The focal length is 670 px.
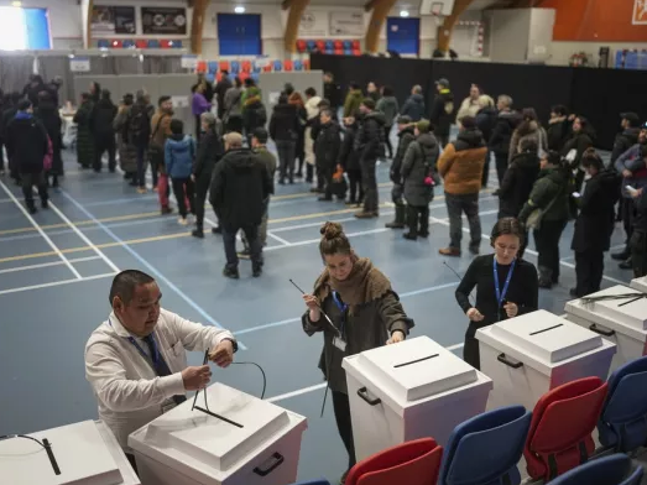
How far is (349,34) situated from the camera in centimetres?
2697

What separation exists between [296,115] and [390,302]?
833 cm

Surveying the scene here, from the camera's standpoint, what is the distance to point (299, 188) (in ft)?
39.6

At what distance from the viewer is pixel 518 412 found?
306 centimetres

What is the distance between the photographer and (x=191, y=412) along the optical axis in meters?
2.73

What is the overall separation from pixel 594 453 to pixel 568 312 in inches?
33.4

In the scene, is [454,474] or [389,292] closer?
[454,474]

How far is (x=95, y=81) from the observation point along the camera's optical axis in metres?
15.4

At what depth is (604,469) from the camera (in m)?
2.59

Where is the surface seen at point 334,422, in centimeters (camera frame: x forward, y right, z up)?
(479, 8, -129)

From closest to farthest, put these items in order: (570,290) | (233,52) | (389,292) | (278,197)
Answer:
(389,292) → (570,290) → (278,197) → (233,52)

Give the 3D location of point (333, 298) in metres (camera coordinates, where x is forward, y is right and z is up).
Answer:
(3.71, 0.05, -0.31)

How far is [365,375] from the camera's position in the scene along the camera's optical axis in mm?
3095

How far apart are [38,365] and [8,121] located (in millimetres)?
6233

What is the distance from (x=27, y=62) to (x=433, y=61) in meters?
11.4

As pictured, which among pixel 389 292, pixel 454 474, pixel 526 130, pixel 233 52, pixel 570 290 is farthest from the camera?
pixel 233 52

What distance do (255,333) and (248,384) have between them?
0.95 meters

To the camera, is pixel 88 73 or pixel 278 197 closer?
pixel 278 197

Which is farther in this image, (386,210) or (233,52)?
(233,52)

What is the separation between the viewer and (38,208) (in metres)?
10.6

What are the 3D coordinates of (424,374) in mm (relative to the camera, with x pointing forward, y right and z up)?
(2971, 451, -585)

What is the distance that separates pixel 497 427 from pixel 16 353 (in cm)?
455

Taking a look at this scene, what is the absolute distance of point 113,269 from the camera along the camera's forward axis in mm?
7964
